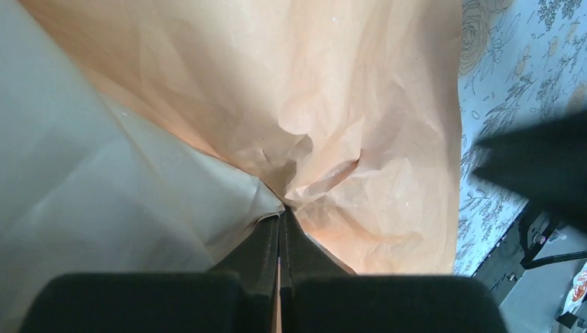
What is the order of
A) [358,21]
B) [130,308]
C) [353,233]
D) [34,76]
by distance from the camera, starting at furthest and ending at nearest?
[353,233], [358,21], [34,76], [130,308]

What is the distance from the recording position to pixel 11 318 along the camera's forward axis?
0.339 feet

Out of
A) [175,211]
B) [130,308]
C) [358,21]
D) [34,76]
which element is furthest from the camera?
[358,21]

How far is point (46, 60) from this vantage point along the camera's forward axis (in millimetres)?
92

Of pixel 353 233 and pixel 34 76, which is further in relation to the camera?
pixel 353 233

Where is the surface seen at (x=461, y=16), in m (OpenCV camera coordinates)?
(0.091, -0.082, 0.181)

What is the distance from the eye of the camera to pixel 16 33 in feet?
0.283

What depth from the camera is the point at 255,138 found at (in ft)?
0.450

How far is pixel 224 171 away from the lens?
0.132m

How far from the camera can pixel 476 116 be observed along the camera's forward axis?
0.230 metres

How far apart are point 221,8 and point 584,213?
18.2cm

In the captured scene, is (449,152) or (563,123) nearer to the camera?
(563,123)

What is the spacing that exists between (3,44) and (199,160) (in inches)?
2.55

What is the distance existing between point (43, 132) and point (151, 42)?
4.2 cm

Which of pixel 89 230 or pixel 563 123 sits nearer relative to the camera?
pixel 89 230

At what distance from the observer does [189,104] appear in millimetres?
121

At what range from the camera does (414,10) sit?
0.165 metres

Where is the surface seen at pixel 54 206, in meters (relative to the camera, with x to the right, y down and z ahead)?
(-0.076, 0.013, 0.101)

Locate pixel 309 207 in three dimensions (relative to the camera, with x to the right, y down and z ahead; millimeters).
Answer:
(7, 20, 158)

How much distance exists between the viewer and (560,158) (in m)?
0.141

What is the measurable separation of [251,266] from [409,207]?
0.145 metres

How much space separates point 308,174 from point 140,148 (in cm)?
7.3

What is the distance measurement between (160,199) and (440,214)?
0.572ft
